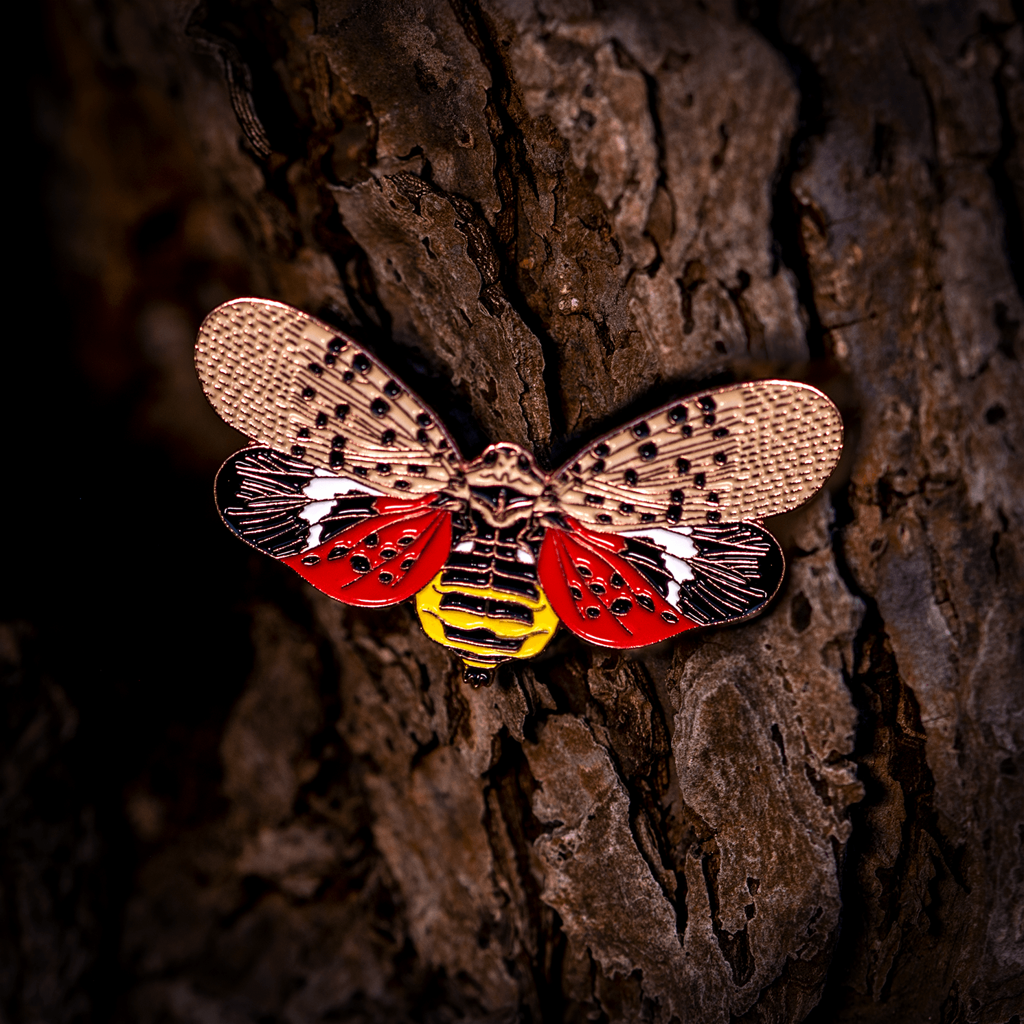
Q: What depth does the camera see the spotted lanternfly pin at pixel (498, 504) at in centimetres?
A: 7.5 cm
